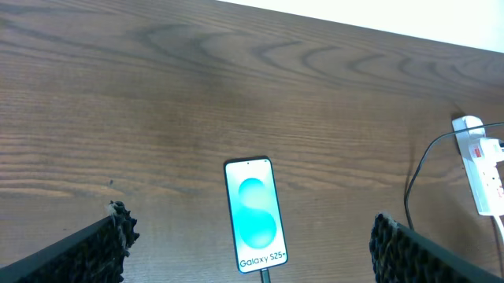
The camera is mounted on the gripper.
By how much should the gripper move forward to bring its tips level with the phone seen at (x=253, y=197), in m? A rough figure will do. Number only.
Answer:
0.23
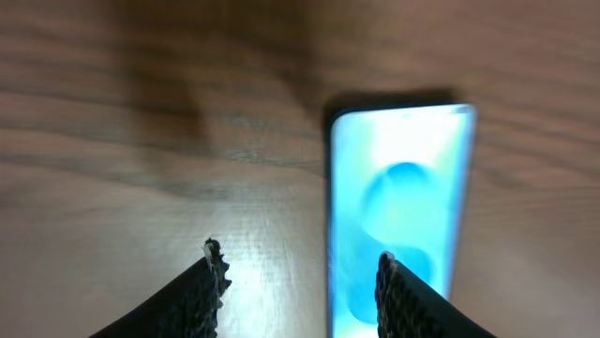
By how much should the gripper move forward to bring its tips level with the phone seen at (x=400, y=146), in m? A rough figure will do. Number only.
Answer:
0.07
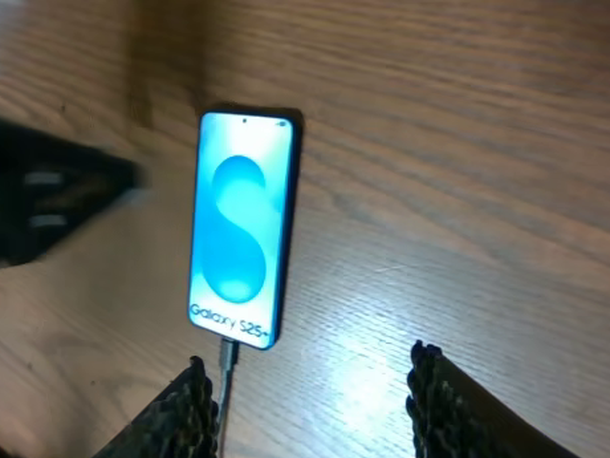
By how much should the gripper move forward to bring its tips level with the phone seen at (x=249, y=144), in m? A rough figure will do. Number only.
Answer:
0.21
